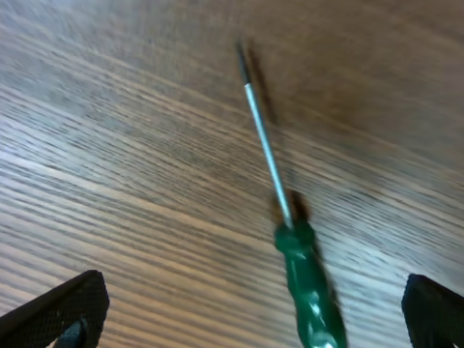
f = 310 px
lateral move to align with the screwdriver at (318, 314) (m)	0.025 to the right
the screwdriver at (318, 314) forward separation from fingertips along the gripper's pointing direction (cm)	1.7
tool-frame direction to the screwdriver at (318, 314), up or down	down
